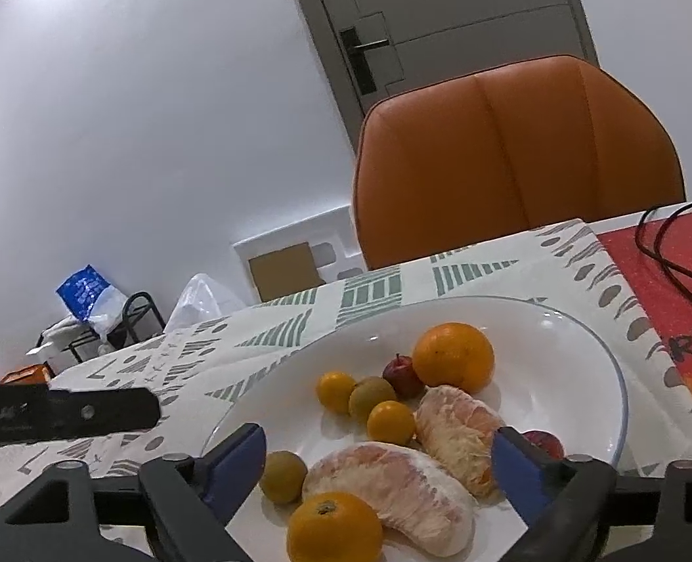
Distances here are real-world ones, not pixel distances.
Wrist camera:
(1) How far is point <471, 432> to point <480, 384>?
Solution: 0.045 metres
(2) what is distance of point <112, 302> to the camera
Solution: 1.876 metres
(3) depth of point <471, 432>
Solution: 0.206 metres
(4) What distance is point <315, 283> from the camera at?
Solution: 1.774 metres
